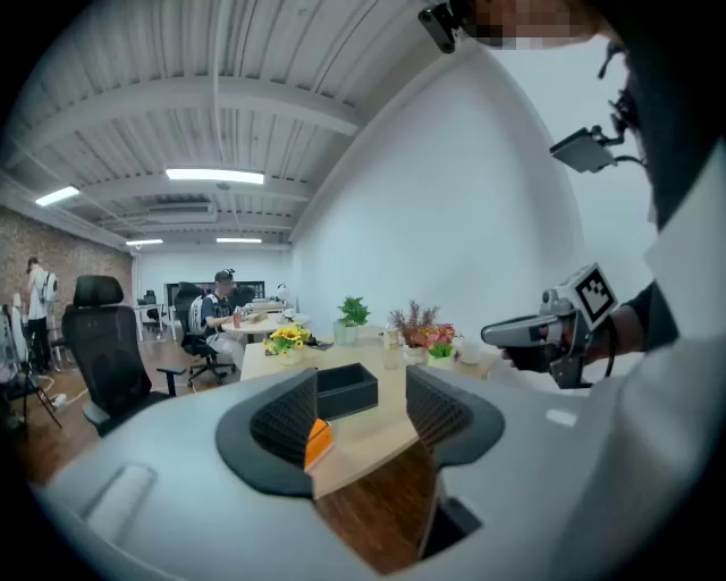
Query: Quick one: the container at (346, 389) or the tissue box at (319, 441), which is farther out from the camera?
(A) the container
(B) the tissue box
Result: A
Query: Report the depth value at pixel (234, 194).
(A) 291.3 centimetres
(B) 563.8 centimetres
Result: A
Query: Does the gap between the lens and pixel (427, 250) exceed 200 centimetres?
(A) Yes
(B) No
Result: B
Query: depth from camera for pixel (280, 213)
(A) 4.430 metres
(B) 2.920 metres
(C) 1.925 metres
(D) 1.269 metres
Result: A
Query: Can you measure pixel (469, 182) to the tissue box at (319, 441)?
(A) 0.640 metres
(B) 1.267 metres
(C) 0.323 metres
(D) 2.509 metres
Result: B
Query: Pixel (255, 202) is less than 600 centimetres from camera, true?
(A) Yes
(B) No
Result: A
